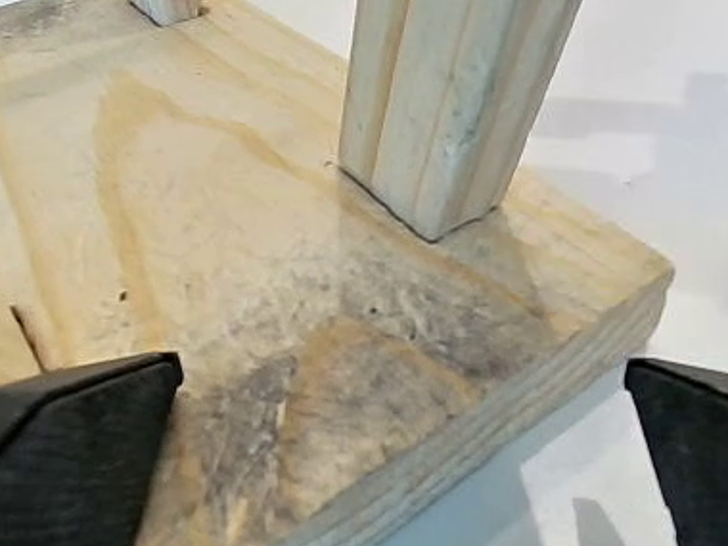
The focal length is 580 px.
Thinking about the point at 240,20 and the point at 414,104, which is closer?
the point at 414,104

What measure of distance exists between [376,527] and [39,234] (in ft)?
0.322

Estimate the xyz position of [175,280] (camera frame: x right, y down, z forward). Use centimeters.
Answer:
(-3.8, 0.2, 12.1)

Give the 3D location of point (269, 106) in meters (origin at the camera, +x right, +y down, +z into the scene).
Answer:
(-0.027, -0.047, 0.172)

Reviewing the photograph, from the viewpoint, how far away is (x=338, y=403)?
3.74 inches

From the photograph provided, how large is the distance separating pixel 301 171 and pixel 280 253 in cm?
3.0

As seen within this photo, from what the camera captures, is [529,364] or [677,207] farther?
[677,207]

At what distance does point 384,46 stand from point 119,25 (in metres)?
0.135

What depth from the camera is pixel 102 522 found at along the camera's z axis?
7.5 cm

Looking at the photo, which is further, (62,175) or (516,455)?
(62,175)

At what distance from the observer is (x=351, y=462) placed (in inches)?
3.41

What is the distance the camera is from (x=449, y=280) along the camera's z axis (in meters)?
0.114

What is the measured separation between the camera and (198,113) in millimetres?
169

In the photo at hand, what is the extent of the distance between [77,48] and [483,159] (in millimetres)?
154

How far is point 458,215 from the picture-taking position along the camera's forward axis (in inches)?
4.82

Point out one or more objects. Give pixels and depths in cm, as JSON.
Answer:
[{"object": "seat board", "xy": [253, 313], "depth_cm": 11.2}, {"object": "leg", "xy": [472, 23], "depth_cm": 10.1}]

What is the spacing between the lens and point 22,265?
0.128 m

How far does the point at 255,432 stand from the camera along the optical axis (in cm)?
9.2
